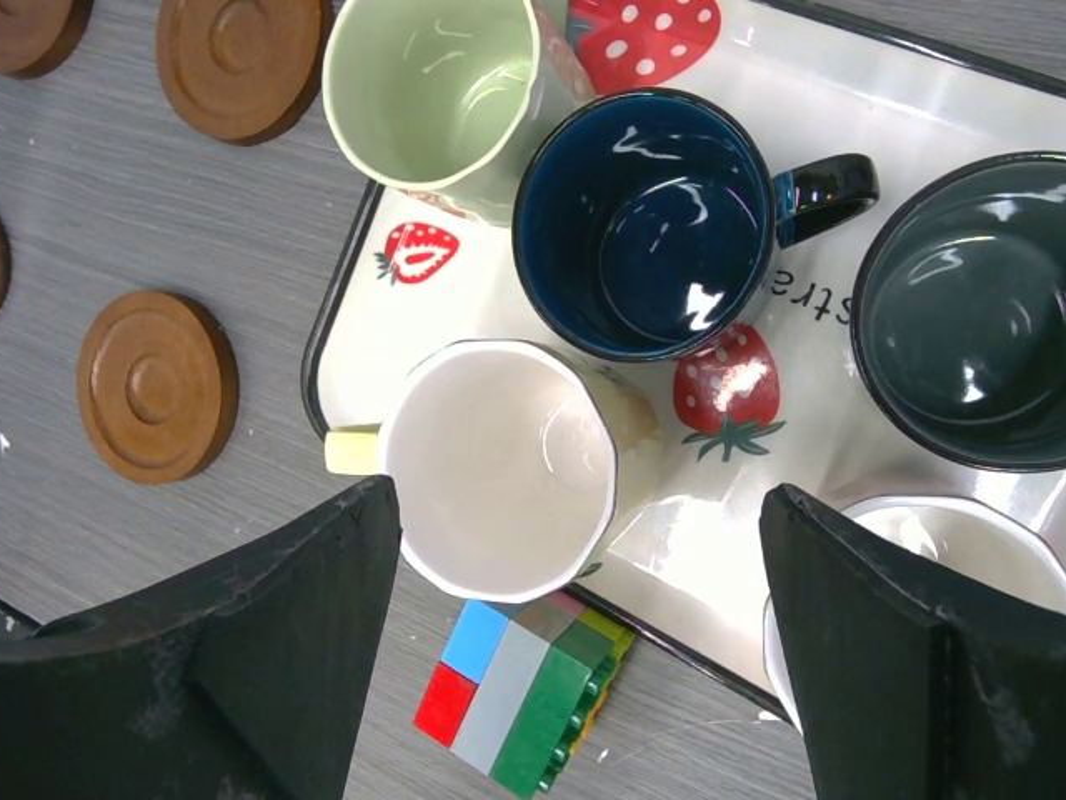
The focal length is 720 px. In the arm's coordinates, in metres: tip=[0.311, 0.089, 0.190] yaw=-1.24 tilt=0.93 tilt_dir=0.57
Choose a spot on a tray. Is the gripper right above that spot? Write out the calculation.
Tray: at (930, 119)
Going straight down, the gripper lands at: (700, 456)
Error right in the picture ≈ 0.093 m
Error up in the picture ≈ 0.135 m
Picture right, in the arm's axes = (cos(yaw), sin(yaw)) = (cos(-1.24), sin(-1.24)) = (0.325, -0.946)
Picture up, in the arm's axes = (-sin(yaw), cos(yaw)) = (0.946, 0.325)
Move = error right × picture right + error up × picture up = 0.093 × (0.325, -0.946) + 0.135 × (0.946, 0.325) = (0.158, -0.044) m
New position = tip + move = (0.311, 0.089) + (0.158, -0.044) = (0.469, 0.045) m
Length of the move = √(0.158² + (-0.044)²) = 0.164 m
Lined up (within 0.02 m)? 0.164 ≥ 0.02, so no
